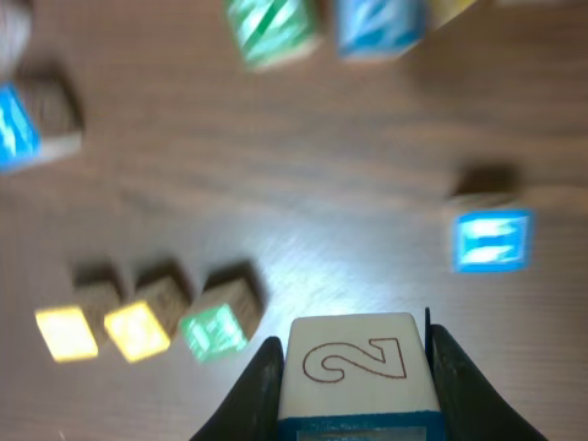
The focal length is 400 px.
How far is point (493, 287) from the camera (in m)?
0.226
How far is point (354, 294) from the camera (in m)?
0.235
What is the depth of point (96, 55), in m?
0.205
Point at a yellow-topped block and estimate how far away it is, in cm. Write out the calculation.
Pixel: (65, 328)
Edges: (55, 307), (78, 359)
Span in pixels = sqrt((78 - 55)^2 + (359 - 307)^2) = 57 px
Physical span ≈ 3.4 cm
Distance = focal length * physical span / span in pixels = 400 * 3.4 / 57 = 23.9 cm
